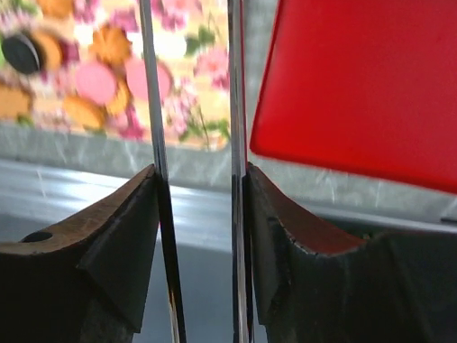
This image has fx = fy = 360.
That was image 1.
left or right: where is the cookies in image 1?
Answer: Left
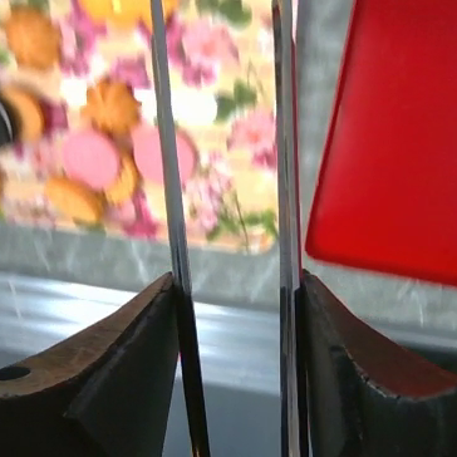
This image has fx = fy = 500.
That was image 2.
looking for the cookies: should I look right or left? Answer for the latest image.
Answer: Left
